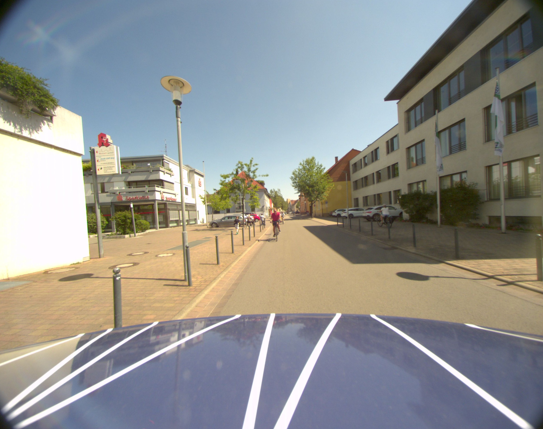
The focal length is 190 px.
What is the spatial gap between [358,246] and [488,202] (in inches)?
343

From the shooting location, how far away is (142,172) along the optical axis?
24140 millimetres

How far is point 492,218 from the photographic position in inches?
419

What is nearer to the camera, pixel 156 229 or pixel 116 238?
pixel 116 238

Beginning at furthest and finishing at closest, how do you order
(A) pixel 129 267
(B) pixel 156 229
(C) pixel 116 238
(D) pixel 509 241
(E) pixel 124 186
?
1. (E) pixel 124 186
2. (B) pixel 156 229
3. (C) pixel 116 238
4. (D) pixel 509 241
5. (A) pixel 129 267

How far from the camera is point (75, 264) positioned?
22.1ft

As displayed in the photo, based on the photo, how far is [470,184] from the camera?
11.8 m

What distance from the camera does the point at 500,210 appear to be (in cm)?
1004

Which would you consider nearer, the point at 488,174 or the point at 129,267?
the point at 129,267

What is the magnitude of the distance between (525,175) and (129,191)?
31016 millimetres

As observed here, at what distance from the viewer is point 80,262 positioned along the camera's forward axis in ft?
22.7

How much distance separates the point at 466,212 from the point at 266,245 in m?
11.6

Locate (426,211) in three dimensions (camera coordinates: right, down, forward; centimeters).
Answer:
(1138, -22, 1422)

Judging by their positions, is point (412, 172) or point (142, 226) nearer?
point (412, 172)

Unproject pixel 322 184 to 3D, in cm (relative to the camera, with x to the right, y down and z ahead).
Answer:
(974, -562, 3699)

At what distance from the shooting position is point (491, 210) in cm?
1063

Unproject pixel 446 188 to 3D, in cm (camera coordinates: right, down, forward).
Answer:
(1044, -155, 1153)

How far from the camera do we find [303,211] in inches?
2783

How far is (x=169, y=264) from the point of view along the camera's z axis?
6.90 metres

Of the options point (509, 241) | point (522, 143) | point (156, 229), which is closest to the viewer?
point (509, 241)

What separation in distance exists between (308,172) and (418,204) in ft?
78.8

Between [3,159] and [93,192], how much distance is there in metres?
2.40

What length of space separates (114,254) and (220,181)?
12735 millimetres
